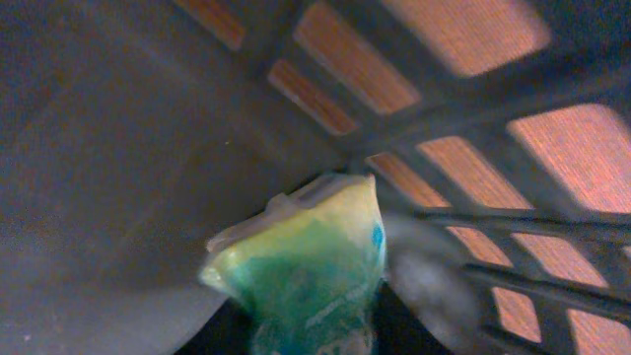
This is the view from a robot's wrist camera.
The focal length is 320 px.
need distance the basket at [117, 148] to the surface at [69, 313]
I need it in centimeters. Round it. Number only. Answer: 5
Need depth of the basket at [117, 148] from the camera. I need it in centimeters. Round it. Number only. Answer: 9
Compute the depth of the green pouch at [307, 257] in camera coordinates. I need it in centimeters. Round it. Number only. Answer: 8
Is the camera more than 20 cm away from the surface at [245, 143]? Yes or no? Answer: No.
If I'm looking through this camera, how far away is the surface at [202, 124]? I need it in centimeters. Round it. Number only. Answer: 10
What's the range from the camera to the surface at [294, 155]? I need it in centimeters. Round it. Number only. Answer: 10
